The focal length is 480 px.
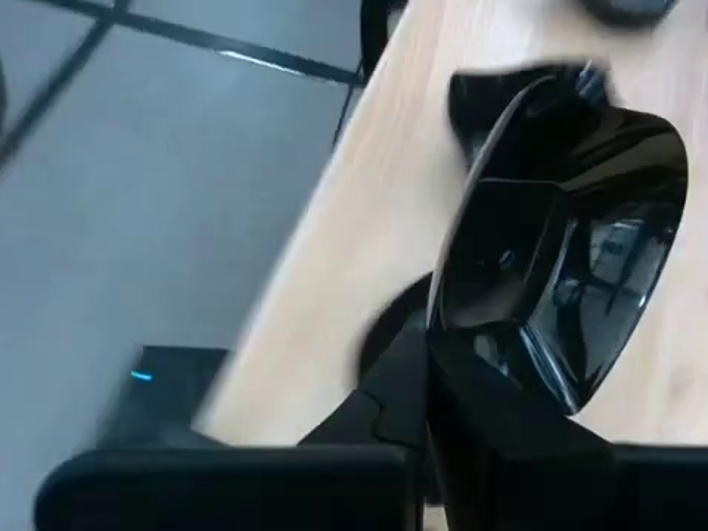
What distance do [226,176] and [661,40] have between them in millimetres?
1278

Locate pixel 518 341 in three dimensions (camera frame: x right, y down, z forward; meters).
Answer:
(0.044, 0.020, 0.124)

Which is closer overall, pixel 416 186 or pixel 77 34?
pixel 416 186

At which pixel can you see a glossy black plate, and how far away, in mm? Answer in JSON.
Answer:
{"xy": [555, 242], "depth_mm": 124}

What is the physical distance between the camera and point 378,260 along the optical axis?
0.254m

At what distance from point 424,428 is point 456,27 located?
315mm

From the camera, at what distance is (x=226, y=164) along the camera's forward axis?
4.762 ft

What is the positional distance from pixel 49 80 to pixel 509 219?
77.72 inches

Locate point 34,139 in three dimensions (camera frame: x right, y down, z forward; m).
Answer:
(-1.001, -0.396, 1.556)

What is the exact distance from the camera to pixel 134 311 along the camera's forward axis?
1284 mm

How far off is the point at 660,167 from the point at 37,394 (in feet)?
4.685

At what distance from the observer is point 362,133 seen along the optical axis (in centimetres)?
28.7

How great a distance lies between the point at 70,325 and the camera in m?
1.280

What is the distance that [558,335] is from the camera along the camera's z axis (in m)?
0.126

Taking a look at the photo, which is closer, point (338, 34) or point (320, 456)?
point (320, 456)

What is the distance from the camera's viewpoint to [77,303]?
4.278 ft

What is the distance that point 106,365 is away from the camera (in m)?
1.231

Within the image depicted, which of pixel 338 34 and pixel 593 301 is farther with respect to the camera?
pixel 338 34
